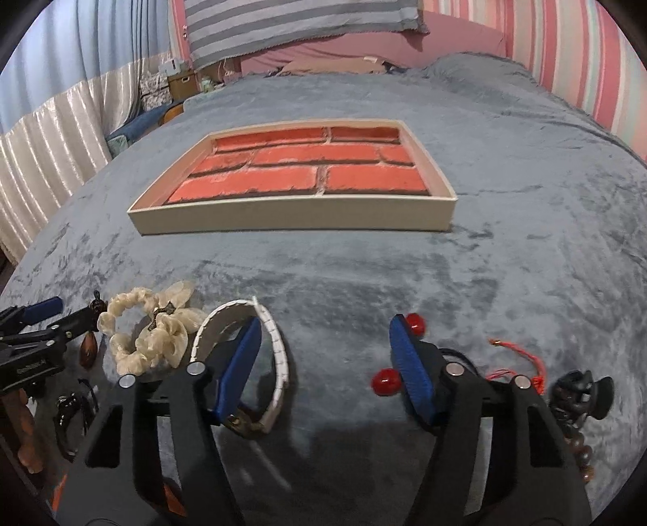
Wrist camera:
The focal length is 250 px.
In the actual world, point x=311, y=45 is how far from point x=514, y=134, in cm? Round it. Close to 156 cm.
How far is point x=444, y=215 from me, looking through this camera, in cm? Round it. I'd say 20 cm.
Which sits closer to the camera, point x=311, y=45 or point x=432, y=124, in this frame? Point x=432, y=124, I think.
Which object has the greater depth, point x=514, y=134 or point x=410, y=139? Point x=514, y=134 is more distant.
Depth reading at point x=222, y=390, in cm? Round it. Depth: 7 cm.
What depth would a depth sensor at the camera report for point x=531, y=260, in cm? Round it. Its depth is about 17 cm.
